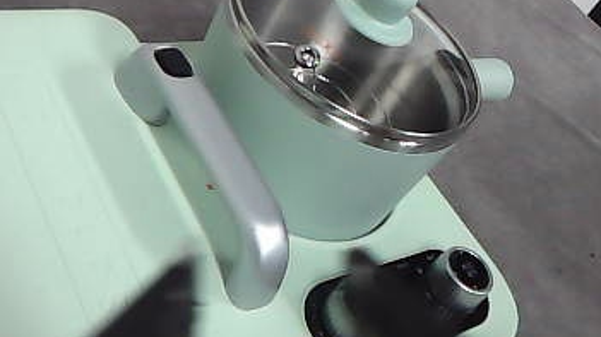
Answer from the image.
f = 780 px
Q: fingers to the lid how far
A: 317mm
